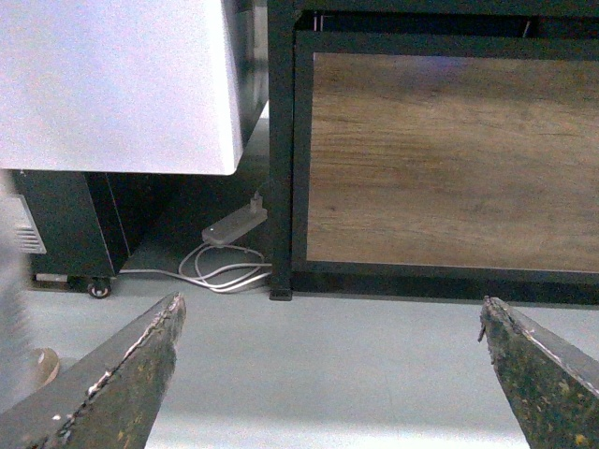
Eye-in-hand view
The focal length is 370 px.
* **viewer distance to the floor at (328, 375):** 69.0 cm
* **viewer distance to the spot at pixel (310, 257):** 77.9 cm
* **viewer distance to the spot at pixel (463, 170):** 64.6 cm
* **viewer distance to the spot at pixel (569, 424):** 7.1 cm
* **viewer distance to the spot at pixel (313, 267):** 79.3 cm
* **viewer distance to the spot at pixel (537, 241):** 72.0 cm
